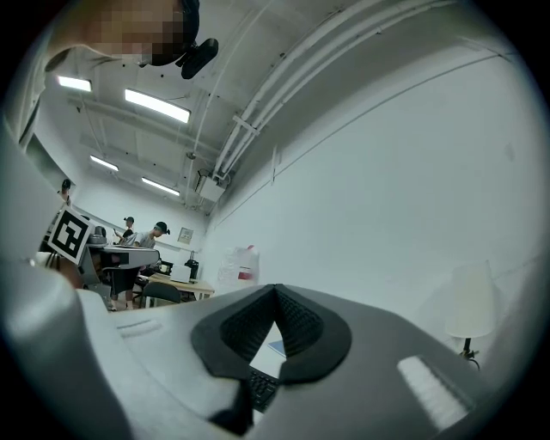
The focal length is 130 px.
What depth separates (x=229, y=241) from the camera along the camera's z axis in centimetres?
206.7

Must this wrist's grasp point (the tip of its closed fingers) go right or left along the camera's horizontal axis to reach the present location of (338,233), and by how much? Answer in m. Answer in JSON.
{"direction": "right", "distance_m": 0.352}

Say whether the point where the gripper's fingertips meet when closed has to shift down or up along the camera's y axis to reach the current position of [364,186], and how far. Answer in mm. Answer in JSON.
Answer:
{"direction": "up", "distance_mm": 213}

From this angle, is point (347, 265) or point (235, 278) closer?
point (347, 265)

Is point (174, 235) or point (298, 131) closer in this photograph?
point (298, 131)

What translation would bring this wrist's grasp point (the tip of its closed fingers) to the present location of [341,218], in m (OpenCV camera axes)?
(0.378, -0.043, 0.553)

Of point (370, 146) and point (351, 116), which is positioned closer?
point (370, 146)

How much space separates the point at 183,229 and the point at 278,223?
5357 mm

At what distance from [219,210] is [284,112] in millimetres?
3202

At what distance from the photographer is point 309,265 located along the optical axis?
0.716 metres

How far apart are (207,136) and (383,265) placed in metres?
3.779

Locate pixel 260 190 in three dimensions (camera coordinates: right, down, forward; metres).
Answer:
(-0.172, -0.362, 1.741)

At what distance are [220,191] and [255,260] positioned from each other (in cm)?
277.6

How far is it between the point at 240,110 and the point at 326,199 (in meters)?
2.725

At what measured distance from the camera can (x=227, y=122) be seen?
243.0 cm

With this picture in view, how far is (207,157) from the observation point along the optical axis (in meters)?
2.974

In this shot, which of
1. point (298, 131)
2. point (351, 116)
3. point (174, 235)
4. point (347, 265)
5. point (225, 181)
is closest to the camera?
point (347, 265)

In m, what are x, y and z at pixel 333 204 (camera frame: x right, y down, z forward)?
(0.357, -0.072, 0.738)

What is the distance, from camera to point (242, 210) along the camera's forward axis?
2.075 metres

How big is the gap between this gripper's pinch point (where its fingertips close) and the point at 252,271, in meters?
1.119

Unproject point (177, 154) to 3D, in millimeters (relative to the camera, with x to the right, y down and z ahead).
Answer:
(-2726, -1782, 2990)

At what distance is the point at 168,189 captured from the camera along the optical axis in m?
3.392

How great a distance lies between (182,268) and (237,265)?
1.563 meters

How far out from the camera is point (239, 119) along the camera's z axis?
145.4 centimetres

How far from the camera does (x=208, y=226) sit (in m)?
5.126

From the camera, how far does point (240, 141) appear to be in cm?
181.6

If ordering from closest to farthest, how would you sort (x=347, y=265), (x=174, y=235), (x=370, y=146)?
(x=347, y=265) → (x=370, y=146) → (x=174, y=235)
